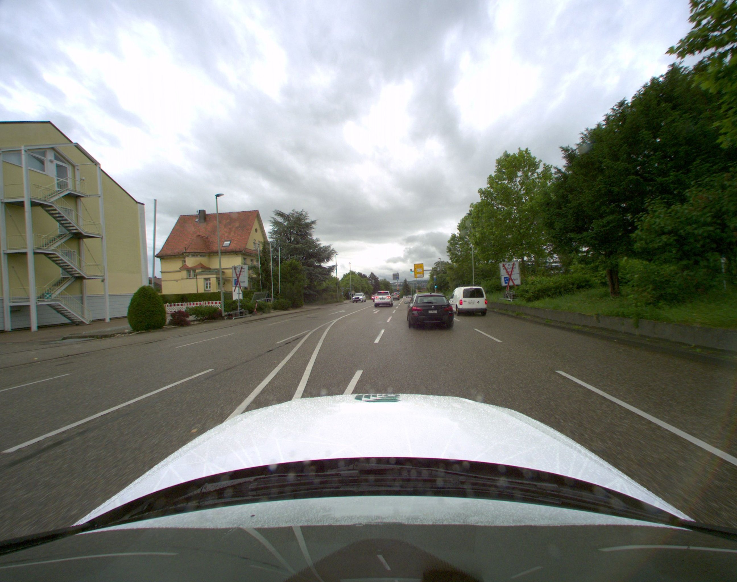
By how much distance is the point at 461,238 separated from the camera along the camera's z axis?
29.9 metres

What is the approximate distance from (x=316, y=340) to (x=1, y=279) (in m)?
23.0

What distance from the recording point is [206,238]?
46.0m

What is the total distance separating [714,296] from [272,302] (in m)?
28.5

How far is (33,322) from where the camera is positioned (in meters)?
18.7

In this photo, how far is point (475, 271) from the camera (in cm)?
2848

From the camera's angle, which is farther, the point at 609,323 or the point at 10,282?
the point at 10,282

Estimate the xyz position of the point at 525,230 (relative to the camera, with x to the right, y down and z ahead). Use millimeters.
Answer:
(10987, -4259, 20037)

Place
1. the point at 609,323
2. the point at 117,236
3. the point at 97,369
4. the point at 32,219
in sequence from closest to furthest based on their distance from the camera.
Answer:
the point at 97,369 → the point at 609,323 → the point at 32,219 → the point at 117,236

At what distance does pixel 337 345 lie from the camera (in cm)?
795

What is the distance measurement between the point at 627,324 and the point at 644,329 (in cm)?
56

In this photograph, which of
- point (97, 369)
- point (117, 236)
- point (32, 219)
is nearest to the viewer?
point (97, 369)

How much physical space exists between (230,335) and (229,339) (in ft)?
4.94

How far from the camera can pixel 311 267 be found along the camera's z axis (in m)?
43.5

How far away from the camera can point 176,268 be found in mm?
44783

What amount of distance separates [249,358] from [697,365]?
369 inches

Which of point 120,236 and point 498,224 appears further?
point 120,236

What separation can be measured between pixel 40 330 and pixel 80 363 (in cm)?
1669

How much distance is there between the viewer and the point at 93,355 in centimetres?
878

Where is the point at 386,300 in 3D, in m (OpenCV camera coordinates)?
(1.31, 1.07, 27.87)

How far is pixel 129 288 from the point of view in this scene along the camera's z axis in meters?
25.6

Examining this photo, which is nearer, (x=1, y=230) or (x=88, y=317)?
(x=1, y=230)

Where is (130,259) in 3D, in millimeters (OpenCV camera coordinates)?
(-22720, -2768, 25784)
